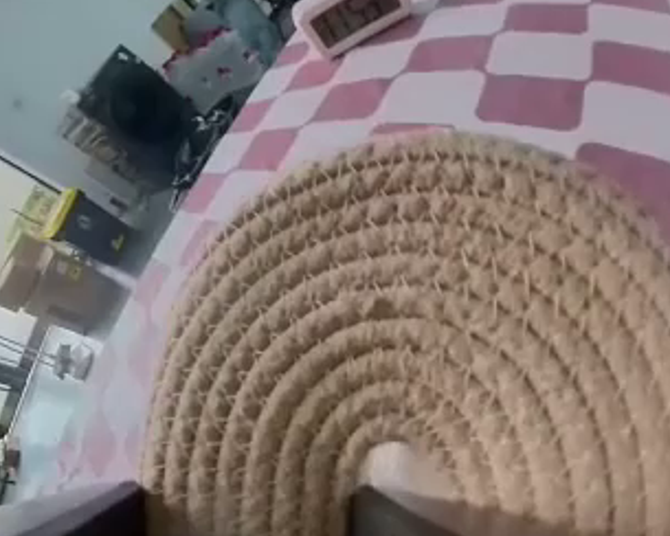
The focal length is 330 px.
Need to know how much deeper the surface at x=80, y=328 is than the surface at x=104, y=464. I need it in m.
1.55 meters
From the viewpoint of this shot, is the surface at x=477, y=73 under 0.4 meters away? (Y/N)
Y
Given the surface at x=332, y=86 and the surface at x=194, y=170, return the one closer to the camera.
the surface at x=332, y=86
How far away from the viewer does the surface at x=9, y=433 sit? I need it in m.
1.76 meters
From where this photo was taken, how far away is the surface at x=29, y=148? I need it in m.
1.80 meters
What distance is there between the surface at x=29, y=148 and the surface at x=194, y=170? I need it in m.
1.47 meters
